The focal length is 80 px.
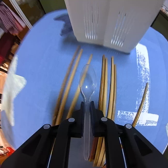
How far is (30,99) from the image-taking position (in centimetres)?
15.0

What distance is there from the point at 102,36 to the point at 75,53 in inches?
2.62

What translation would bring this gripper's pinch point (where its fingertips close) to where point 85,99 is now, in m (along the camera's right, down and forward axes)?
(-0.001, -0.012, 0.004)

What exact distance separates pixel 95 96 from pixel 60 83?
0.233 ft

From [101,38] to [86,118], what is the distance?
0.484 ft

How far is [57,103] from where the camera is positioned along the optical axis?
14.3 cm

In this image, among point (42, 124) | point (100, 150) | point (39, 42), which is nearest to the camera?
point (100, 150)

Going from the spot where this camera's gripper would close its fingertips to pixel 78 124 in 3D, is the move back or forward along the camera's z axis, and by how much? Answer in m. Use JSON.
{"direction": "back", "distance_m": 0.052}

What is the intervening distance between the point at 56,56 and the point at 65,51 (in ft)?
0.07

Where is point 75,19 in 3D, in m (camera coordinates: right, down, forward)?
(-0.014, -0.106, 0.097)

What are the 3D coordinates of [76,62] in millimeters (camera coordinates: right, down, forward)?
(-14, -43, 158)

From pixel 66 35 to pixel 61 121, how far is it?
202 millimetres

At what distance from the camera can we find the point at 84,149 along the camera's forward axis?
116mm

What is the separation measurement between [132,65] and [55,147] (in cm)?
18.7

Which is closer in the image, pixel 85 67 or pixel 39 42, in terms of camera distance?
pixel 85 67

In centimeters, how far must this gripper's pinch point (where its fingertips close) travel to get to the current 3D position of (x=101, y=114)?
4.1

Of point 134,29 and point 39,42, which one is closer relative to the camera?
point 134,29

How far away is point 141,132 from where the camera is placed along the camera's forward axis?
112 millimetres

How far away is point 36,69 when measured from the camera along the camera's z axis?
6.52 inches

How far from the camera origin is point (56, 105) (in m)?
0.14

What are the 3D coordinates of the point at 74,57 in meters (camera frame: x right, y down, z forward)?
(-0.019, -0.056, 0.161)

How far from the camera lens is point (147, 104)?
12.5 centimetres

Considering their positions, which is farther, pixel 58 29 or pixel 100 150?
pixel 58 29

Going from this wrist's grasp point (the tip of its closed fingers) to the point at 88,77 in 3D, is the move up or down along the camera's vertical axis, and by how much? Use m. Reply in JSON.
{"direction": "up", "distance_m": 0.050}

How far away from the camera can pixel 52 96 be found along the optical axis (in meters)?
0.15

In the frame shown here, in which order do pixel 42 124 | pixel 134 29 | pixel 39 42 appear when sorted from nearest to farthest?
pixel 134 29 < pixel 42 124 < pixel 39 42

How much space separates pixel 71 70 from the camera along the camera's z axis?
0.508 feet
